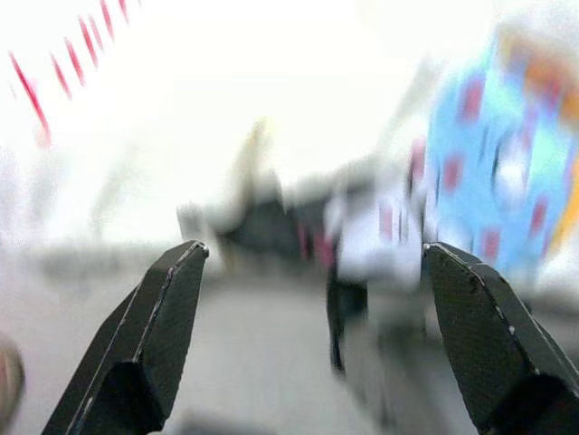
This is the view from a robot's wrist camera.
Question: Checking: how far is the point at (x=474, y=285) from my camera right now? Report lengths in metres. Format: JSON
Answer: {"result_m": 0.085}

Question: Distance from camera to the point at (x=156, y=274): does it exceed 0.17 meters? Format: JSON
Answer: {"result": false}

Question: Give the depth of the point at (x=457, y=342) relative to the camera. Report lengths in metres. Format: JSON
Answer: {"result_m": 0.090}

